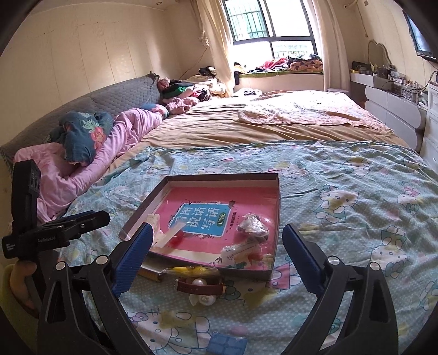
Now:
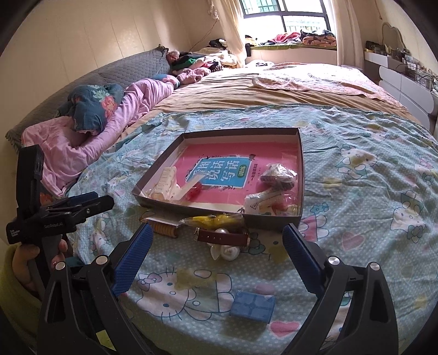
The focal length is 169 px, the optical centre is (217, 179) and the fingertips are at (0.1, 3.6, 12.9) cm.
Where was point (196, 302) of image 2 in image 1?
[179, 339]
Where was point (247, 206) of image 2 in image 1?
[223, 257]
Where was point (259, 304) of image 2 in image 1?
[232, 344]
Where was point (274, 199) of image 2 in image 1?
[249, 250]
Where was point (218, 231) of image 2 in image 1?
[195, 283]
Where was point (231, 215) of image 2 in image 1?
[208, 268]
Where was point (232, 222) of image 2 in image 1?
[209, 274]
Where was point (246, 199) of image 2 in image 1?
[223, 251]
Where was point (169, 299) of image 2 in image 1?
[155, 336]
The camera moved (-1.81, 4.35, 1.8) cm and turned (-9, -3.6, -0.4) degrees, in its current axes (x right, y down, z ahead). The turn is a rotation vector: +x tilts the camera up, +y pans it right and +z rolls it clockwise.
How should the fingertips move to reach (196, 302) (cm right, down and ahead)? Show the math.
Same point in image 1: (179, 339)
Lens distortion: too large to triangulate
Depth by eye ~ 16.1 cm
Right of the camera ~ -2.5 cm
Down from the camera ~ 14.8 cm
Offset = (right, down, depth) - fingertips = (-2.5, 14.8, 16.1) - (0.1, 3.6, 12.9) = (-2.6, 11.2, 3.2) cm
Between the fingers? no
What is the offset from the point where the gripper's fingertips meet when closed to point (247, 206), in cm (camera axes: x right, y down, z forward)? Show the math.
Same point in image 1: (223, 257)
Lens distortion: too large to triangulate
Depth by eye ~ 24.0 cm
Right of the camera = (x - centre x) * depth / focal length = (247 - 217) * 24.0 / 169 = 4.3 cm
Down from the camera = (y - centre y) * depth / focal length = (206 - 179) * 24.0 / 169 = 3.8 cm
Offset = (right, down, depth) - fingertips = (4.3, 3.8, 24.0) - (0.1, 3.6, 12.9) = (4.2, 0.2, 11.1) cm
Between the fingers? no
